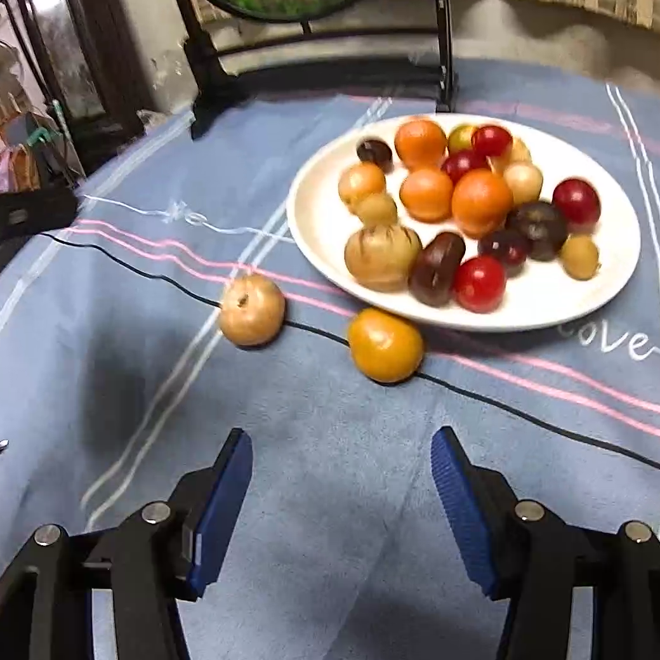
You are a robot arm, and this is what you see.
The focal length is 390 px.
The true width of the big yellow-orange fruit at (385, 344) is 4 centimetres.
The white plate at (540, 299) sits 22 centimetres from the camera.
